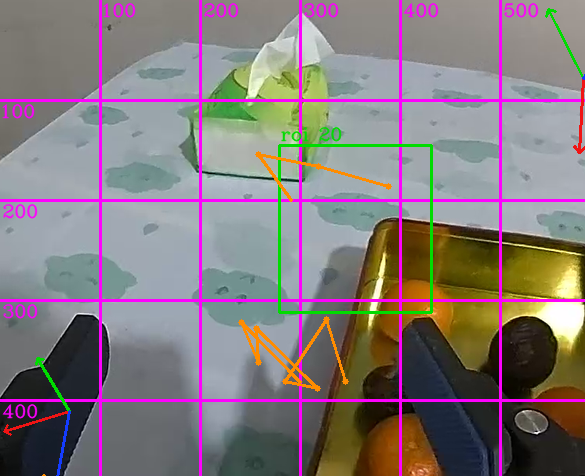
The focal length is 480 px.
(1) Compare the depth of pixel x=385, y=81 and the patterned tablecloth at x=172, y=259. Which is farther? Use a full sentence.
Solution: Of the pair pixel x=385, y=81 and the patterned tablecloth at x=172, y=259, the one farther out is pixel x=385, y=81.
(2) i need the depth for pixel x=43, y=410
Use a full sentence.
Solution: Along the camera's viewing axis, pixel x=43, y=410 is 0.075 m out.
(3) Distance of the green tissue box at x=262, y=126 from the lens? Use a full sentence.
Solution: The green tissue box at x=262, y=126 lies at roughly 0.369 m from the camera.
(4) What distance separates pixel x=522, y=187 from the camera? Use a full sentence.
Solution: The distance between the camera and pixel x=522, y=187 comes out to 0.386 m.
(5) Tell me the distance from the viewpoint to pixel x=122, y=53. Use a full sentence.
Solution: Pixel x=122, y=53 lies at roughly 0.981 m from the camera.
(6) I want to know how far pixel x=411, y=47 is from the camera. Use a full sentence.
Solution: As far as I can tell, pixel x=411, y=47 is 0.801 m from the camera.
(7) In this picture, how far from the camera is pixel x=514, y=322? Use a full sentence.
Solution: Seen from the camera, pixel x=514, y=322 lies at a depth of 0.237 m.
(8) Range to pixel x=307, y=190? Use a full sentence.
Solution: Pixel x=307, y=190 is at a depth of 0.382 m.
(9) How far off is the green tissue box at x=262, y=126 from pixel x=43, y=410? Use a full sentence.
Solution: From pixel x=43, y=410 to the green tissue box at x=262, y=126 it is 0.318 m.
